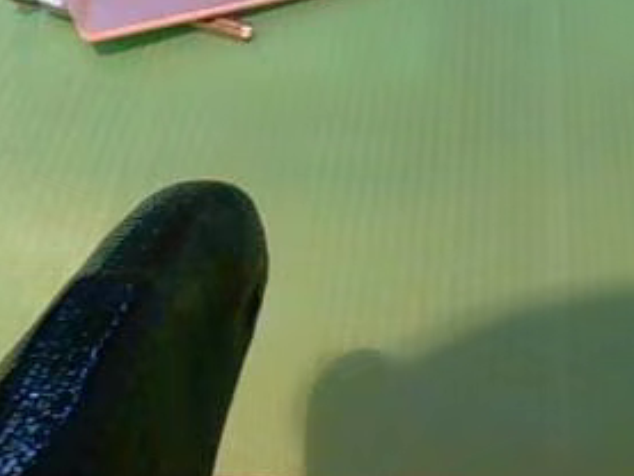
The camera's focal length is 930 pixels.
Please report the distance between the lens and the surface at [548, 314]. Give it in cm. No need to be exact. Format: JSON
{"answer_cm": 18}

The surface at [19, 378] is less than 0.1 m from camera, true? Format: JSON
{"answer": true}

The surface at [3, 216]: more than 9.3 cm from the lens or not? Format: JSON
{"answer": true}

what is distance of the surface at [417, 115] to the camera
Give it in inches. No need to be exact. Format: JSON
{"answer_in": 8}

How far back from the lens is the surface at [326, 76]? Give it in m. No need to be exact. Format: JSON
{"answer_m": 0.22}

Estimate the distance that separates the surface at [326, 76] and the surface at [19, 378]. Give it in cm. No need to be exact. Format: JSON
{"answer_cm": 16}

